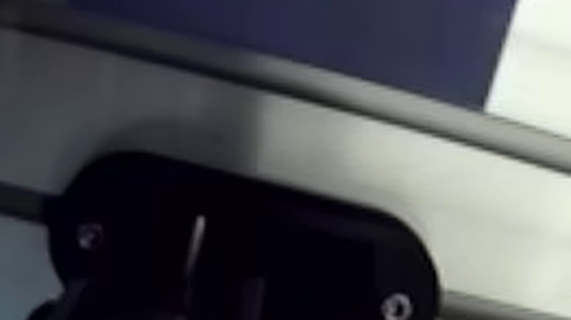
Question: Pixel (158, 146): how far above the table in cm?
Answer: 0.0 centimetres

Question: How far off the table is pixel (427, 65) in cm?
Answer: 7.0 centimetres

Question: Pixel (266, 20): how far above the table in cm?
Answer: 7.0 centimetres

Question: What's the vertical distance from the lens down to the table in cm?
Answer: 21.1 centimetres

